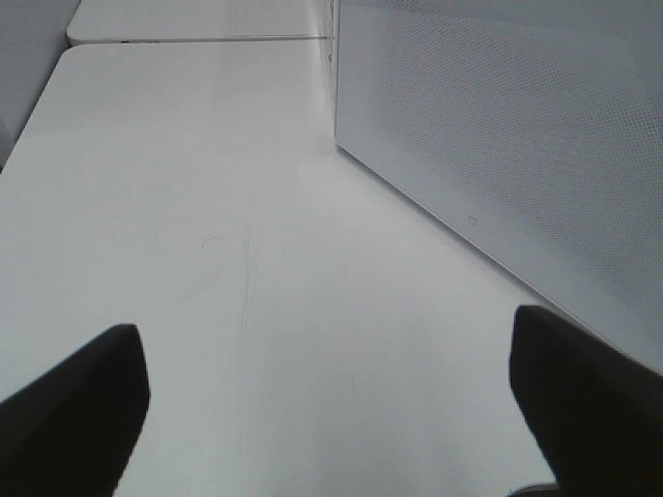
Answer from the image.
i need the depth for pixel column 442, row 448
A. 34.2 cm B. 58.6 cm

A

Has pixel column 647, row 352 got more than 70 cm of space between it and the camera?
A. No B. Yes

A

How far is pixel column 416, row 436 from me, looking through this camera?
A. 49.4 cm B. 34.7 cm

B

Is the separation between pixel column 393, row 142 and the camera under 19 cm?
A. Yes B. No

B

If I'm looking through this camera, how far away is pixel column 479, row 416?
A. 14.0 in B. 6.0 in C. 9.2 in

A

